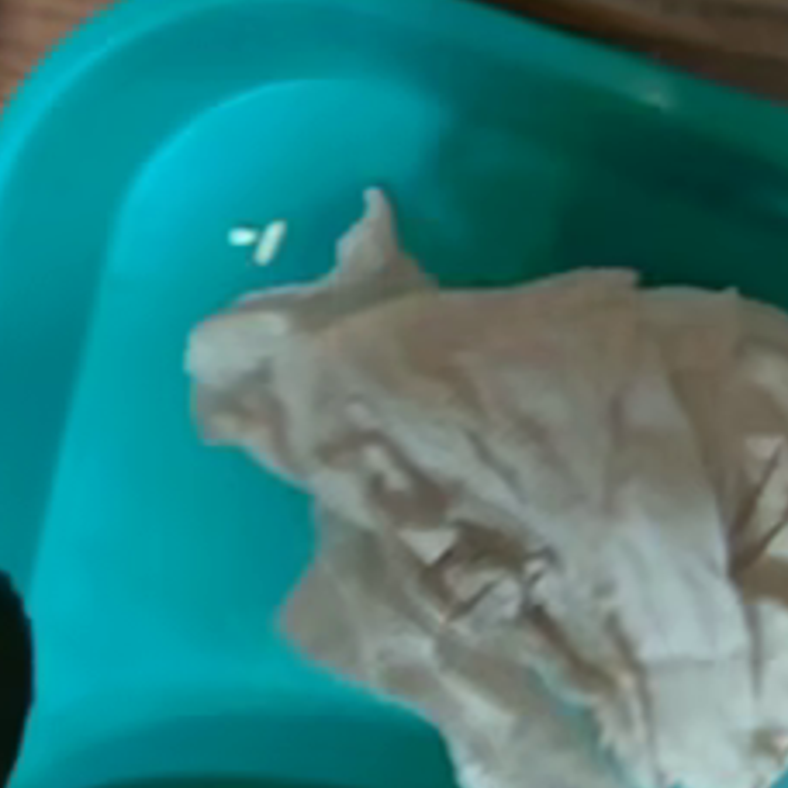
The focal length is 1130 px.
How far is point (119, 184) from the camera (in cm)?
15.5
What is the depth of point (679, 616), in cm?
10.2
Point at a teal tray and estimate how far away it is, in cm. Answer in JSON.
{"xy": [288, 81], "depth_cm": 14.6}
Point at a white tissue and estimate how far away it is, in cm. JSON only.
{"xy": [613, 475], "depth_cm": 9.7}
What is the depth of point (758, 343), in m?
0.110
